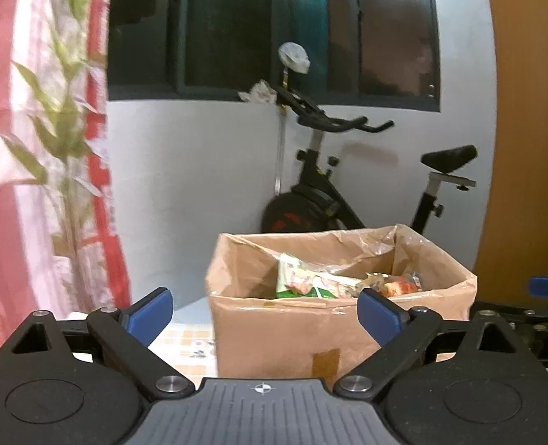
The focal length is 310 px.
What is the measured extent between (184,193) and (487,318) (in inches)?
52.60

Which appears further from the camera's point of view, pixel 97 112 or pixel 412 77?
pixel 412 77

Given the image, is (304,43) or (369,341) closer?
(369,341)

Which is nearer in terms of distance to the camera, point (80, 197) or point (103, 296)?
point (80, 197)

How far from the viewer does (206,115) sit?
1.349 metres

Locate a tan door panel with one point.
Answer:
(534, 102)

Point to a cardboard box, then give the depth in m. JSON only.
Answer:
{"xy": [291, 324], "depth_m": 0.272}

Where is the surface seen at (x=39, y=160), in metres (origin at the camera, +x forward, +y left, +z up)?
(0.465, 0.446, 0.118)

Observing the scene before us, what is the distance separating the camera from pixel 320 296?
0.362 metres

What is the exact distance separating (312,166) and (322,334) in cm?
119.4

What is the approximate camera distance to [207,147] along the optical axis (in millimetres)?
1390

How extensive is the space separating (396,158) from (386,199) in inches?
8.39

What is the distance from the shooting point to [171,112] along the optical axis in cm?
119.1

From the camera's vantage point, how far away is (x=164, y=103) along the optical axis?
115.7cm

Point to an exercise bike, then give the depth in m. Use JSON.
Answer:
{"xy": [331, 194], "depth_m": 1.406}

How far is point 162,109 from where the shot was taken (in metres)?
1.152

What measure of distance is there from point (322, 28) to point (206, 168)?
1143mm

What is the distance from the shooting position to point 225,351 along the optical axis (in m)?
0.278

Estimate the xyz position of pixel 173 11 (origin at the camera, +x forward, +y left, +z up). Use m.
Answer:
(1.190, 0.471, 1.011)

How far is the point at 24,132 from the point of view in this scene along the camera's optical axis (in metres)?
0.404
